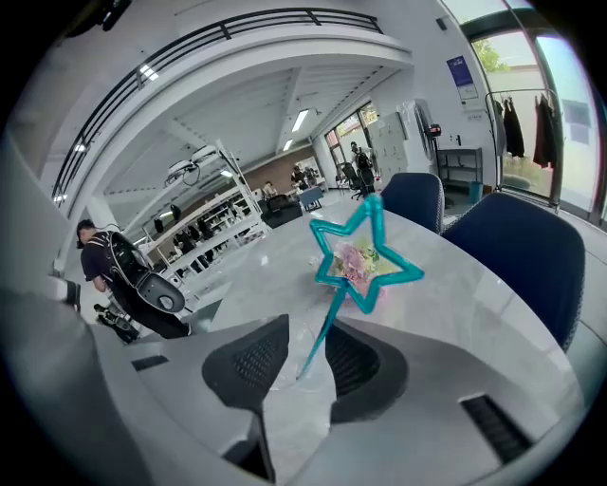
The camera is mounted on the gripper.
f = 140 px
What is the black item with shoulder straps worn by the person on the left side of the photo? A backpack
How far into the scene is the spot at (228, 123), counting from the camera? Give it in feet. 7.2 ft
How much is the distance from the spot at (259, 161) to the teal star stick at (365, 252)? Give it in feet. 19.2 ft
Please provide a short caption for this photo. Star-shaped wand held above a table
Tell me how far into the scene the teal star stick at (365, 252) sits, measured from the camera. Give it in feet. 0.8 ft
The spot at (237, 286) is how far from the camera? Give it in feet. 1.6 ft
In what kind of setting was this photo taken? The photo was taken in a bright, spacious indoor workspace with an upper-level railing and large glass doors.
